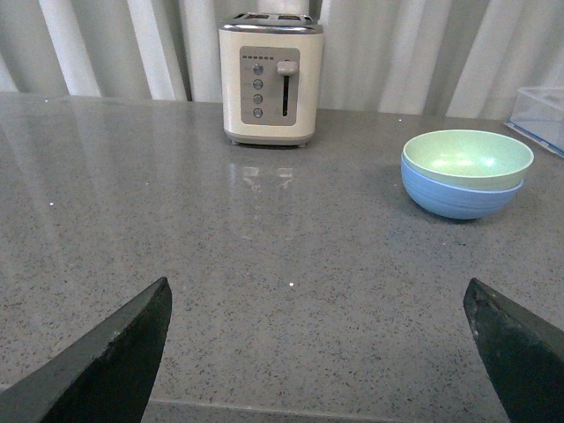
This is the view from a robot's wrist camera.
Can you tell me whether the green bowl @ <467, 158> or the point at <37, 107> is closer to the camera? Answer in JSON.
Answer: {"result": "green bowl @ <467, 158>"}
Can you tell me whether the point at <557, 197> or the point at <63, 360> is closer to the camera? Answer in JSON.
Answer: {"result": "point at <63, 360>"}
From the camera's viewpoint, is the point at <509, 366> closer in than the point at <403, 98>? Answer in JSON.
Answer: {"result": true}
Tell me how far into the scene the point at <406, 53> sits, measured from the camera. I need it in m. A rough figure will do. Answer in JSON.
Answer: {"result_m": 0.71}
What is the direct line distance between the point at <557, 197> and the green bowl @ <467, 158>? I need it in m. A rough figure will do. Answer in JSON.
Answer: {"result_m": 0.14}
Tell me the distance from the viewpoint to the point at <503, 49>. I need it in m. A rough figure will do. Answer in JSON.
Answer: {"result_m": 0.70}
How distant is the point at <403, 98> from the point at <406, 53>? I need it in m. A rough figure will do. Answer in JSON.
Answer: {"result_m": 0.09}
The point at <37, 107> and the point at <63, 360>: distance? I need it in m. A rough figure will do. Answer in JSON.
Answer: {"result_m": 0.89}
